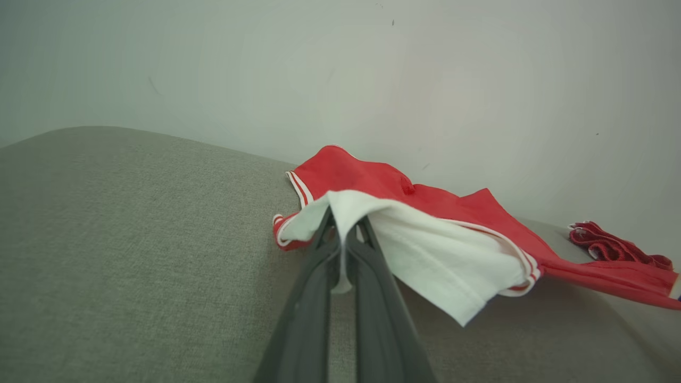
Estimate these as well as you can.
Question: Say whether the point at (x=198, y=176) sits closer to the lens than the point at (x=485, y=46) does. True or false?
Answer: true

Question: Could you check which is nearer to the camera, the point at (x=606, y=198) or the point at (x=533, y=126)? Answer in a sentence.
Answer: Weighing the point at (x=606, y=198) against the point at (x=533, y=126) for camera distance, the nearer is the point at (x=533, y=126).

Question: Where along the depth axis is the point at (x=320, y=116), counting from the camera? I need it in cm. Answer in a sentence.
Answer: The estimated depth of the point at (x=320, y=116) from the camera is 51.0 cm.

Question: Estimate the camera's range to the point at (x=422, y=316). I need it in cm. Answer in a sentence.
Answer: Along the camera's viewing axis, the point at (x=422, y=316) is 20.8 cm out.

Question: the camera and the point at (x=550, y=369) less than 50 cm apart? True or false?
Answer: true

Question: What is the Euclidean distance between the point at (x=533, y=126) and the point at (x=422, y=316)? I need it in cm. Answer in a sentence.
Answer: The segment joining the point at (x=533, y=126) and the point at (x=422, y=316) has a length of 55.9 cm.

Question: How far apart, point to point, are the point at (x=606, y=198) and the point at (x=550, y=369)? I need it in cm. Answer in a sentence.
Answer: The direct distance between the point at (x=606, y=198) and the point at (x=550, y=369) works out to 74.4 cm.

